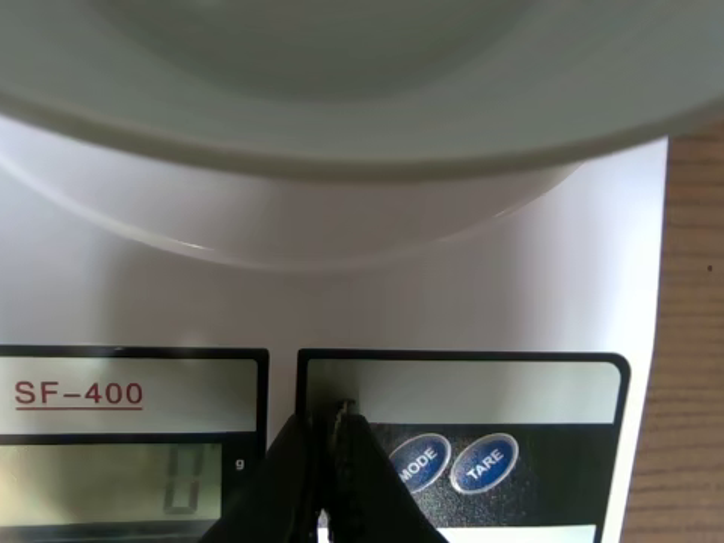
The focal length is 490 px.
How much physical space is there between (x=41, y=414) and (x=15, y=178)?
0.042m

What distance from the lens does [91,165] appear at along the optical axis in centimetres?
7.9

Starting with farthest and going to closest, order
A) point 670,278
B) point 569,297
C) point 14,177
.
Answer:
point 670,278 → point 569,297 → point 14,177

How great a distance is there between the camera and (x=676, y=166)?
0.418 feet

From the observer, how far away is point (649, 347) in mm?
105

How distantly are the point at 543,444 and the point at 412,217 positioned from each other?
56 mm

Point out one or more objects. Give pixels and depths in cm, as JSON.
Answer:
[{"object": "pale bowl", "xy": [323, 91], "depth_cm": 8.9}, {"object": "white scale", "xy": [6, 279], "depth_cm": 8.1}]

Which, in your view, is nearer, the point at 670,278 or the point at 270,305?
the point at 270,305

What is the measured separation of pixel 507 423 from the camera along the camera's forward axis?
102 mm

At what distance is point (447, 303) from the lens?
95 mm

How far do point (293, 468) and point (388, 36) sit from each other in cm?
7.6

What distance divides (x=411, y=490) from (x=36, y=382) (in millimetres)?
75

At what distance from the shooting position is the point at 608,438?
4.19 inches

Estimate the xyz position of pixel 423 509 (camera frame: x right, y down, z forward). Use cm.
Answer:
(1.2, 4.9, 10.2)

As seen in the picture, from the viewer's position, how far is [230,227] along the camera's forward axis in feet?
0.274

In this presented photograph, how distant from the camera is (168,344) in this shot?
8.7 centimetres

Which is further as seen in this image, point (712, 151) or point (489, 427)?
point (712, 151)

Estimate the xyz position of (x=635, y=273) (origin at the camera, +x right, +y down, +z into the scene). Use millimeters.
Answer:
(55, 0, 102)
